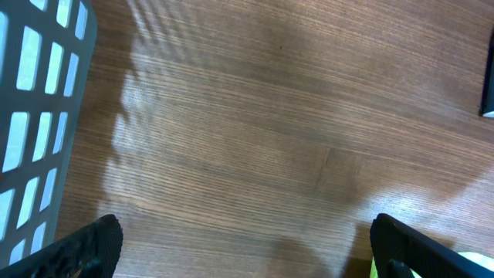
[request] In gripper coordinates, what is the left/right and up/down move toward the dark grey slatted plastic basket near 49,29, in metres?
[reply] Move the gripper 0.106 metres left and 0.067 metres up.
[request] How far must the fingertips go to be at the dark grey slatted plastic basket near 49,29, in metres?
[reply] 0.146 metres from the fingertips.
